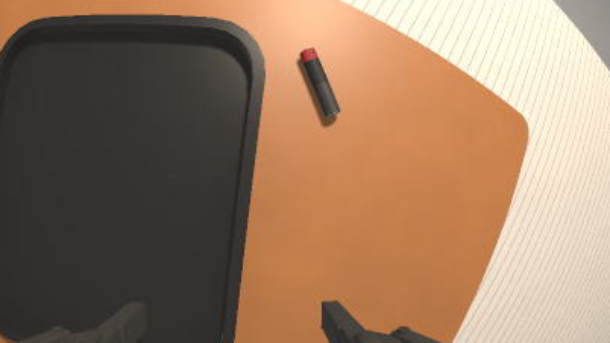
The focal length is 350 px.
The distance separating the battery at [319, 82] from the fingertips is 143 millimeters.
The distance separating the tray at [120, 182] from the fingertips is 108 millimeters.
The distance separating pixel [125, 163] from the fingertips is 114 millimeters.
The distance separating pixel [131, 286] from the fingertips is 81 millimeters.
